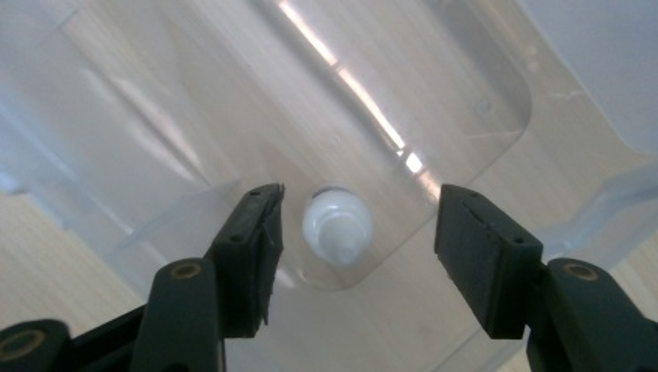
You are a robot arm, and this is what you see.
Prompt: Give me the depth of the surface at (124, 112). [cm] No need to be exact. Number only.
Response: 18

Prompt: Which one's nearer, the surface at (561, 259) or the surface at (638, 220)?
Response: surface at (561, 259)

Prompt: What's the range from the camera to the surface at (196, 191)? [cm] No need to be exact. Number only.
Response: 19

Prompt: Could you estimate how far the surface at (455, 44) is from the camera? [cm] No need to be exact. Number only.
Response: 19

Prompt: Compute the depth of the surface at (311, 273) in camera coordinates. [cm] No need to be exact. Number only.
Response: 20

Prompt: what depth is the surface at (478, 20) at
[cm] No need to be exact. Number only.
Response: 19

